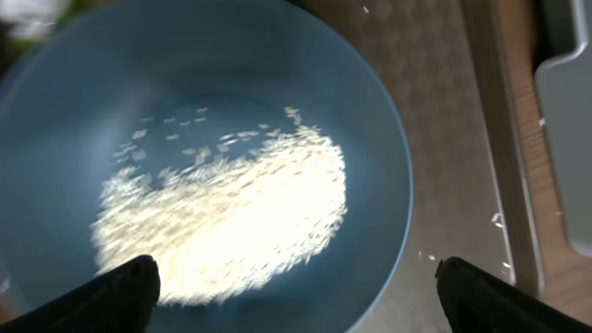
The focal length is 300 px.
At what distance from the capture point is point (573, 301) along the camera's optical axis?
10.06 inches

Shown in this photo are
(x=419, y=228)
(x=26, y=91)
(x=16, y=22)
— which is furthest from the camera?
(x=419, y=228)

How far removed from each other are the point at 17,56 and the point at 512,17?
1.032 ft

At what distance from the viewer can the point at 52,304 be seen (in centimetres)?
6.4

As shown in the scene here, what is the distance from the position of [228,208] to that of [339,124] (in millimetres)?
88

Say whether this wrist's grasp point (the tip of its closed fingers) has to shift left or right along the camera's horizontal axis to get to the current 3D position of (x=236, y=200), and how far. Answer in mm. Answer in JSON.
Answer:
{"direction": "left", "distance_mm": 38}

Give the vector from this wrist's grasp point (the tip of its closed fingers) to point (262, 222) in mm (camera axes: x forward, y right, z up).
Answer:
(102, -23, -3)

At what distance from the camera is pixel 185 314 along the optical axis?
0.193 metres

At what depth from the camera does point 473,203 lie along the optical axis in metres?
0.225

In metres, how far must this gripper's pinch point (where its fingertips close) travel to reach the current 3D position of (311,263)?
0.115

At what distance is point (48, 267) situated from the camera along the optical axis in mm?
156

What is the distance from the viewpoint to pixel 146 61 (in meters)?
0.155

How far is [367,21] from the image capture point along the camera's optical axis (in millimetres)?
195

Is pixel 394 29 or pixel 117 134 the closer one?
pixel 117 134

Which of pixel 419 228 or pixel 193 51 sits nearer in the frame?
pixel 193 51

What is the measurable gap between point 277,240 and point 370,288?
65 millimetres

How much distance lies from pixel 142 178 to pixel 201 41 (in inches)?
3.45

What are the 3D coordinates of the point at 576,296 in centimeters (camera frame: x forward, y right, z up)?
(25.5, 23.9, -11.1)

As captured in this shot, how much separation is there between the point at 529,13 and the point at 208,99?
0.771 ft

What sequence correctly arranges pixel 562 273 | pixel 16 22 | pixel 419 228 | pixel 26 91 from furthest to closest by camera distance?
1. pixel 562 273
2. pixel 419 228
3. pixel 16 22
4. pixel 26 91

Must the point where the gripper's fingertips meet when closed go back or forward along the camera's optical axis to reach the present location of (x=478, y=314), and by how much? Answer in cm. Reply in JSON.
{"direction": "back", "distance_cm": 1.8}

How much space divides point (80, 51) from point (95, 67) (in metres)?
0.010

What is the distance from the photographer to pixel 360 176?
0.194 m

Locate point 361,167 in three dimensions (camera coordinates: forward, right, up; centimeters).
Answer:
(19.3, 4.0, -0.1)

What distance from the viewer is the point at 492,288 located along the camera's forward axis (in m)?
0.072

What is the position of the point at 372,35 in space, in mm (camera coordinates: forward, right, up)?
(197, 49, 86)

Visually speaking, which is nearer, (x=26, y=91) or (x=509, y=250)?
(x=26, y=91)
